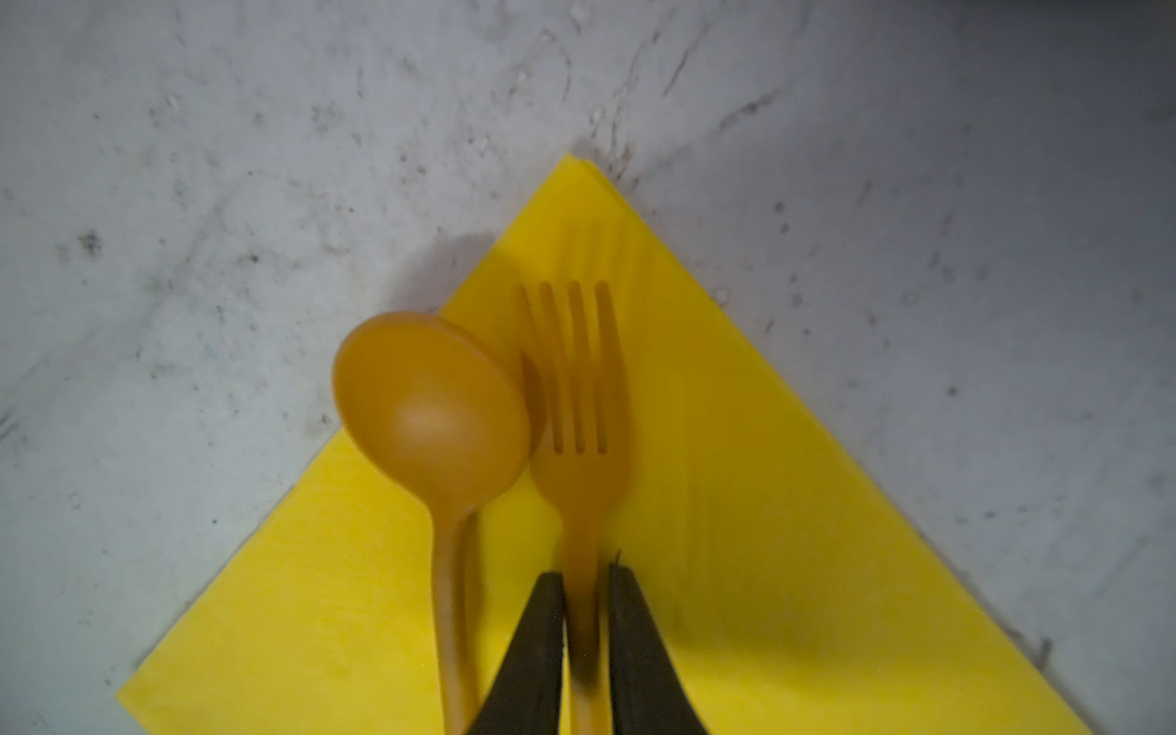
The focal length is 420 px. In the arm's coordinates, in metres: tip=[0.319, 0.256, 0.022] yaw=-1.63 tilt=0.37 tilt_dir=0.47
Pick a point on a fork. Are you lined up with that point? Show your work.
Fork: pixel (576, 458)
Where the gripper would land: (574, 593)
Error right in the picture ≈ 0.001 m
Error up in the picture ≈ 0.031 m
Picture right, in the arm's axes = (cos(yaw), sin(yaw)) = (cos(-1.63), sin(-1.63)) = (-0.059, -0.998)
Picture up, in the arm's axes = (-sin(yaw), cos(yaw)) = (0.998, -0.059)
Move = error right × picture right + error up × picture up = 0.001 × (-0.059, -0.998) + 0.031 × (0.998, -0.059) = (0.031, -0.003) m
Goal = tip + move = (0.319, 0.256) + (0.031, -0.003) = (0.350, 0.253) m
Distance to move = √(0.031² + (-0.003)²) = 0.031 m
Lined up (within 0.02 m)? 0.031 ≥ 0.02, so no
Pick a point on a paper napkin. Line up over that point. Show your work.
Paper napkin: pixel (732, 509)
Where the gripper would land: (574, 593)
Error right in the picture ≈ 0.034 m
Error up in the picture ≈ 0.021 m
Picture right, in the arm's axes = (cos(yaw), sin(yaw)) = (cos(-1.63), sin(-1.63)) = (-0.059, -0.998)
Picture up, in the arm's axes = (-sin(yaw), cos(yaw)) = (0.998, -0.059)
Move = error right × picture right + error up × picture up = 0.034 × (-0.059, -0.998) + 0.021 × (0.998, -0.059) = (0.019, -0.035) m
Goal = tip + move = (0.319, 0.256) + (0.019, -0.035) = (0.338, 0.221) m
Distance to move = √(0.019² + (-0.035)²) = 0.040 m
Lined up already (within 0.02 m)? 0.040 ≥ 0.02, so no
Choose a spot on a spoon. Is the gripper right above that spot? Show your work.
Spoon: pixel (432, 414)
Where the gripper would land: (574, 593)
Error right in the picture ≈ -0.027 m
Error up in the picture ≈ 0.042 m
Picture right, in the arm's axes = (cos(yaw), sin(yaw)) = (cos(-1.63), sin(-1.63)) = (-0.059, -0.998)
Picture up, in the arm's axes = (-sin(yaw), cos(yaw)) = (0.998, -0.059)
Move = error right × picture right + error up × picture up = -0.027 × (-0.059, -0.998) + 0.042 × (0.998, -0.059) = (0.044, 0.024) m
Goal = tip + move = (0.319, 0.256) + (0.044, 0.024) = (0.363, 0.280) m
Distance to move = √(0.044² + 0.024²) = 0.050 m
Lined up (within 0.02 m)? 0.050 ≥ 0.02, so no
